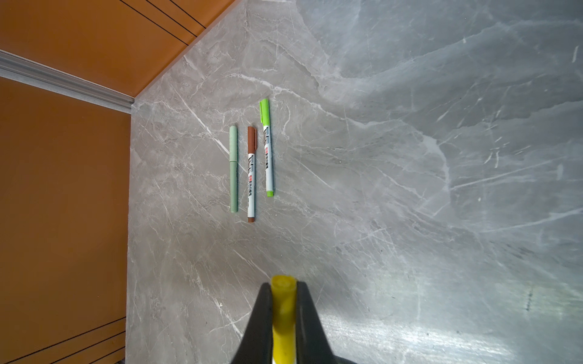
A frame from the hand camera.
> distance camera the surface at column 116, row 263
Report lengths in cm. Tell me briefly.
In this image, the depth of the surface at column 116, row 263 is roughly 59.2 centimetres.
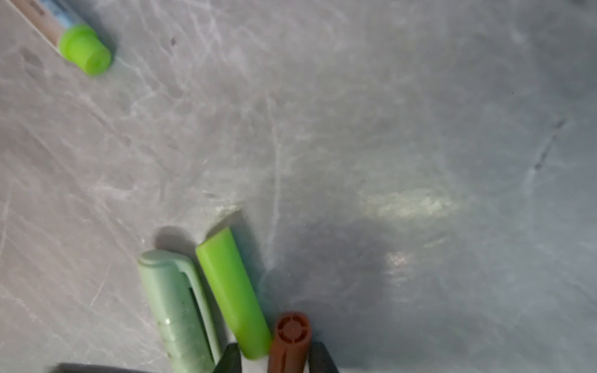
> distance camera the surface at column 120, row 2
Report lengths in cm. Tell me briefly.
In this image, the depth of the surface at column 120, row 2 is roughly 7.5 centimetres.
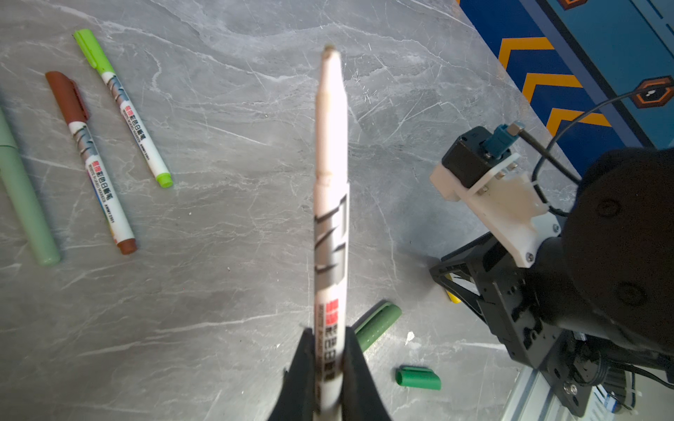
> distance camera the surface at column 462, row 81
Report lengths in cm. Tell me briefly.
In this image, the depth of the surface at column 462, row 81 is roughly 38.5 centimetres.
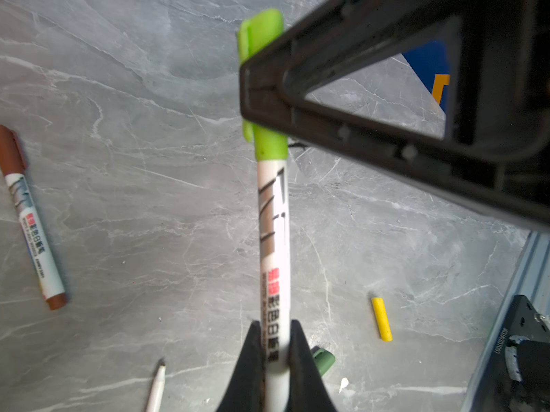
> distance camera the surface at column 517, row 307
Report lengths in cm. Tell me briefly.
In this image, the depth of the surface at column 517, row 307 is roughly 34.2 centimetres.
